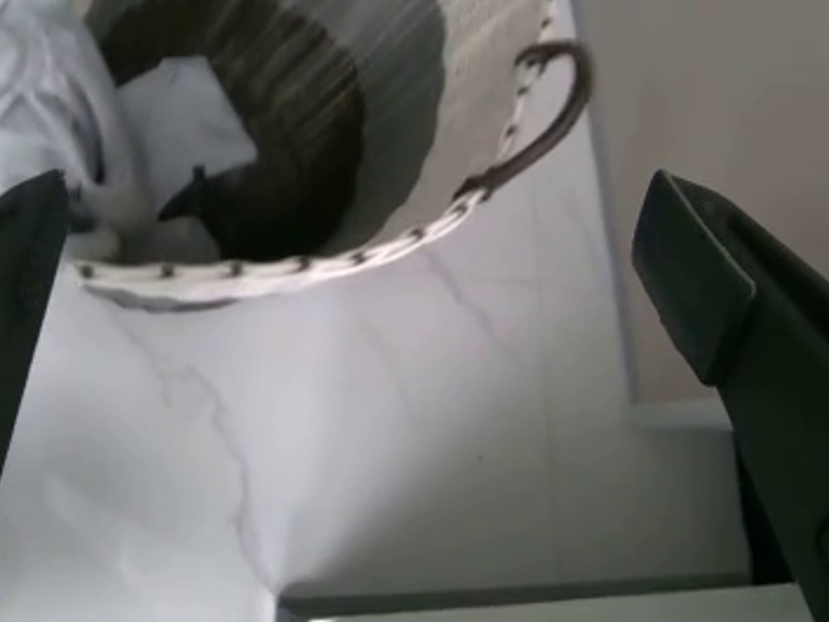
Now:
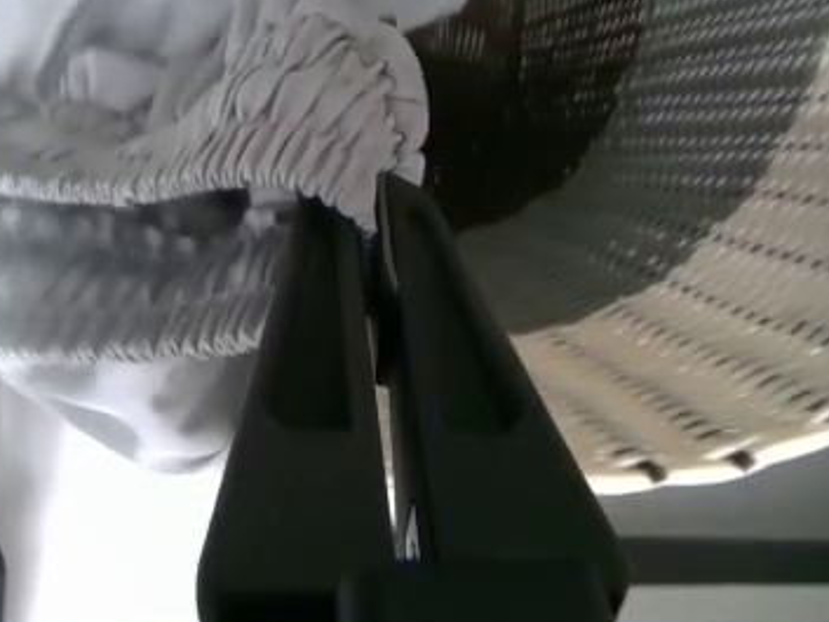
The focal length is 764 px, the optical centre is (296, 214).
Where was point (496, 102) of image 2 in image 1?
[293, 218]
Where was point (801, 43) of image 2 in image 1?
[433, 111]
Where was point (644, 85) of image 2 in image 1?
[370, 170]
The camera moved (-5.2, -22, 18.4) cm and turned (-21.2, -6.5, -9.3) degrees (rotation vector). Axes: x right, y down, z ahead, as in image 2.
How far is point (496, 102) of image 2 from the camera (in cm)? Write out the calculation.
Match in image 1: (293, 218)
Lens distortion: small
Without the rotation = (293, 218) rotated by (21.2, 6.5, 9.3) degrees = (407, -71)
Parallax in y = -71 - 102 = -173 px
Pixels from centre = -71 - 214 = -285 px
Depth = (focal length × move down - pixels from centre × move ahead) / parallax = (764 × (-22) - (-285) × 18.4) / (-173) = (-16808 - (-5244)) / (-173) = -11564 / (-173) = 66.8 cm
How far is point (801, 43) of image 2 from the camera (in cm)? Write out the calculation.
Match in image 1: (433, 111)
Lens distortion: small
Without the rotation = (433, 111) rotated by (21.2, 6.5, 9.3) degrees = (592, -178)
Parallax in y = -178 - 43 = -221 px
Pixels from centre = -178 - 214 = -392 px
Depth = (focal length × move down - pixels from centre × move ahead) / parallax = (764 × (-22) - (-392) × 18.4) / (-221) = (-16808 - (-7212.8)) / (-221) = -9595.2 / (-221) = 43.4 cm
